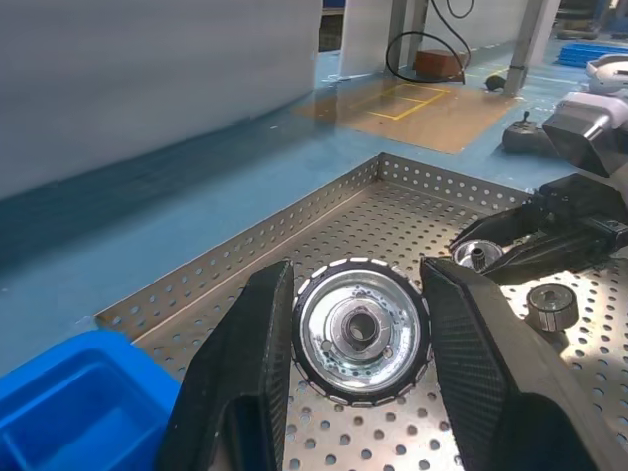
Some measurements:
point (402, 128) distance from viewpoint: 70.9cm.
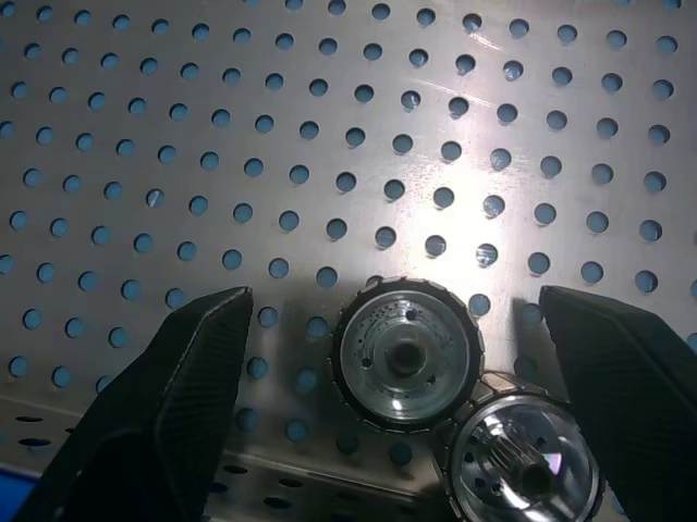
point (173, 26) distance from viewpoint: 14.6cm.
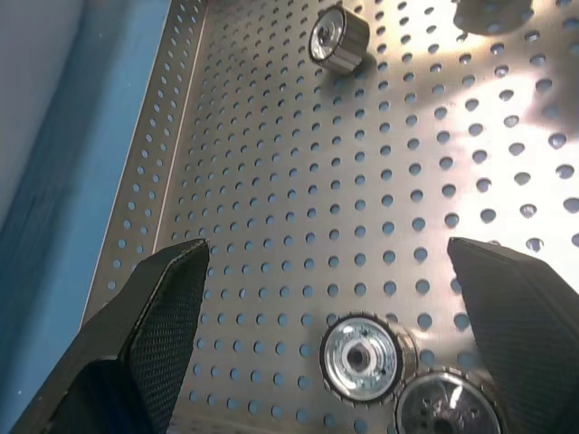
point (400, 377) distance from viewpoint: 13.2cm.
